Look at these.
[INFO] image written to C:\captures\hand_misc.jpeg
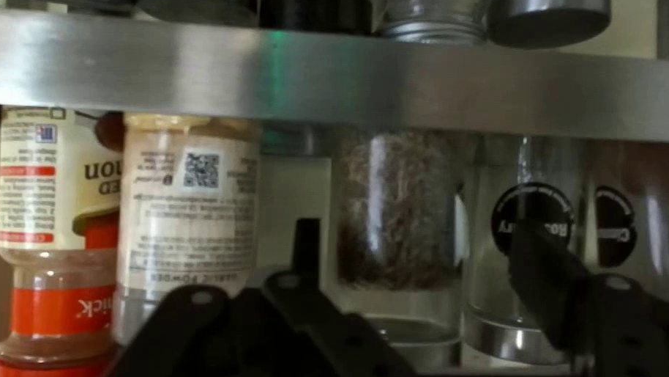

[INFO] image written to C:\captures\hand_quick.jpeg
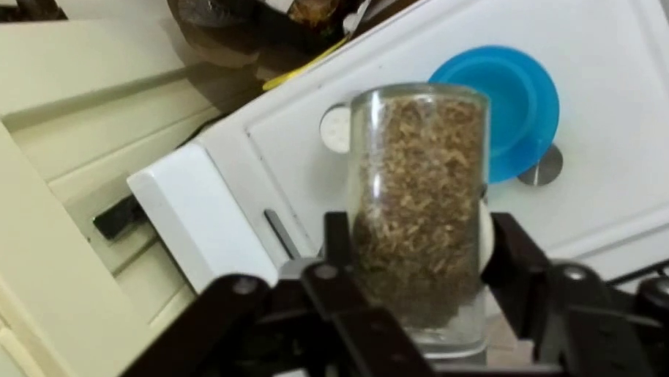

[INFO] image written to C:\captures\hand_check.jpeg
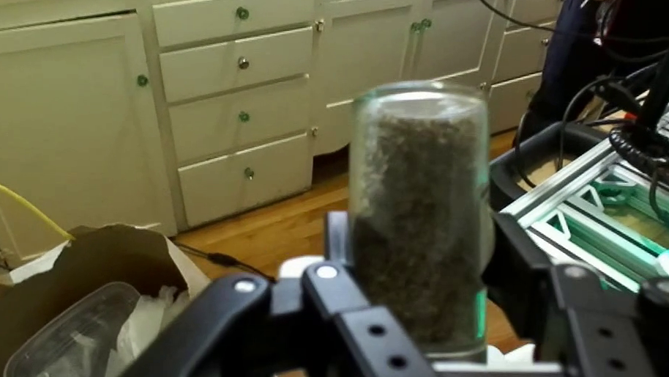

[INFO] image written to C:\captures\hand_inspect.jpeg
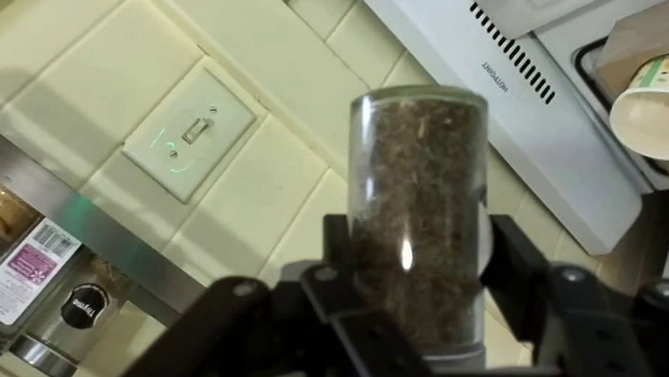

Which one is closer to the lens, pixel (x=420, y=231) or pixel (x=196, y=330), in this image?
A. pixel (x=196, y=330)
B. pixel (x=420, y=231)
A
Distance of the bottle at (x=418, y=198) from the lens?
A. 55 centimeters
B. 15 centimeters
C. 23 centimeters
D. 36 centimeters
B
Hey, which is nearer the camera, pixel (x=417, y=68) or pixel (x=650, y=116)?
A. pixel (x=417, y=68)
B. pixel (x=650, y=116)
B
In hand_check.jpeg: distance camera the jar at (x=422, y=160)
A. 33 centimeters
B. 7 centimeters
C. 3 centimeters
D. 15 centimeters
D
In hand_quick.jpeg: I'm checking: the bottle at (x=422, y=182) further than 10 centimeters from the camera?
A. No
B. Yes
B
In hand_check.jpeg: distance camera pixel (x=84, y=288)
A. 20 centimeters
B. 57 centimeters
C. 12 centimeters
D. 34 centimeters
B
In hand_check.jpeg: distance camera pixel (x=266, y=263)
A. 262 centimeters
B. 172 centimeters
B
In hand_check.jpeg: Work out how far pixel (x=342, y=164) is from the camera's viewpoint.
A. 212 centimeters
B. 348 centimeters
A
